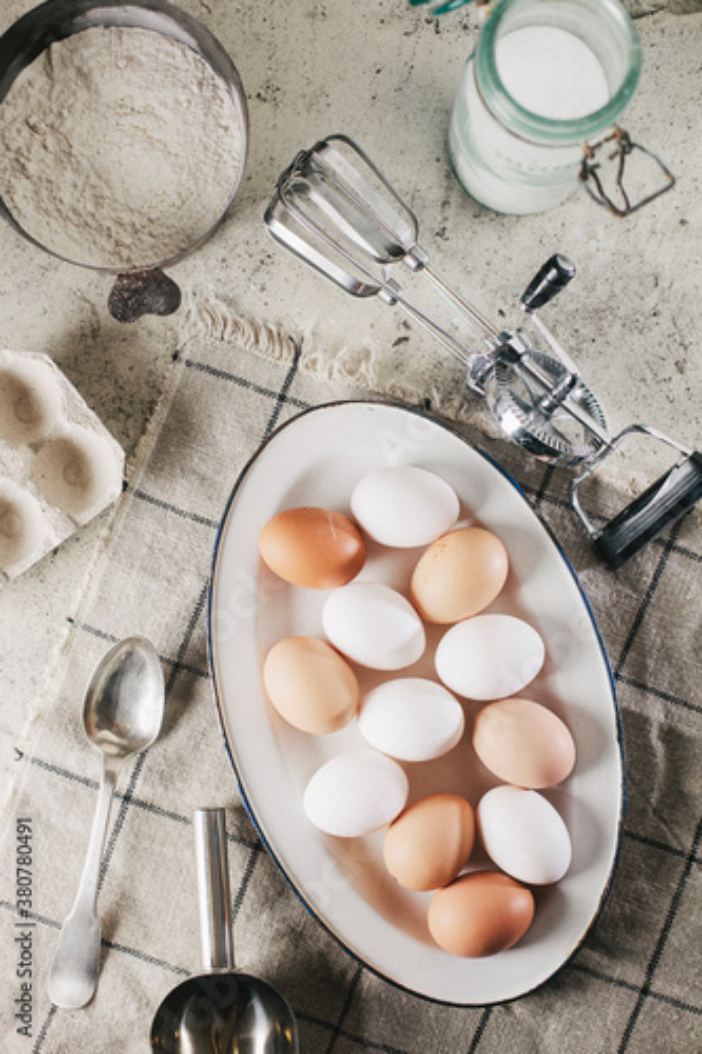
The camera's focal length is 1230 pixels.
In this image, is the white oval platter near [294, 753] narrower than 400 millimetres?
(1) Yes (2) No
(1)
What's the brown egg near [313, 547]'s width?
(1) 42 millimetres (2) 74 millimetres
(1)
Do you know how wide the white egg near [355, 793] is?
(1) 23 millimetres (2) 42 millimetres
(2)
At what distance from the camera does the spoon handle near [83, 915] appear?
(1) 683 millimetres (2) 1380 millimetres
(1)
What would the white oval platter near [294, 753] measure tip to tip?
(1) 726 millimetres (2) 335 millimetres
(2)
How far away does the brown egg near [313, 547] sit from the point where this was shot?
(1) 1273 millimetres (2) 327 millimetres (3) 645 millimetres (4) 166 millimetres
(3)
